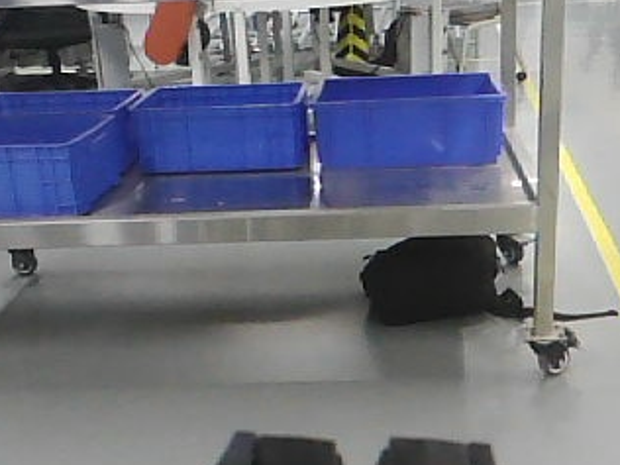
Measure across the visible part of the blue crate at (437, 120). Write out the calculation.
True size ~ 39.2 cm
Endpoints: (317, 125), (503, 118)
Apparent size = sqrt((503 - 317)**2 + (125 - 118)**2) = 186 px
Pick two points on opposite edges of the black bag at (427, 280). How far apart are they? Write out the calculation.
True size ~ 32.6 cm
Endpoints: (362, 283), (495, 277)
Apparent size = sqrt((495 - 362)**2 + (283 - 277)**2) = 133 px
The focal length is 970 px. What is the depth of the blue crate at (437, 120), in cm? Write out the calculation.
Distance from the camera = focal length * true size / apparent size = 970 * 39.2 / 186 = 204.4 cm
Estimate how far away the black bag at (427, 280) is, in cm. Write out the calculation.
Distance from the camera = focal length * true size / apparent size = 970 * 32.6 / 133 = 237.8 cm
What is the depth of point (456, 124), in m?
2.01
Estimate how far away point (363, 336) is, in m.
2.26
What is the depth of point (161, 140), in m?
2.19
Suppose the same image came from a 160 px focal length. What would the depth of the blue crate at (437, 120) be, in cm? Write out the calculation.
Distance from the camera = focal length * true size / apparent size = 160 * 39.2 / 186 = 33.7 cm
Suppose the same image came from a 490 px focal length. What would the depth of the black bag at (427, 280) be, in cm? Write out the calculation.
Distance from the camera = focal length * true size / apparent size = 490 * 32.6 / 133 = 120.1 cm
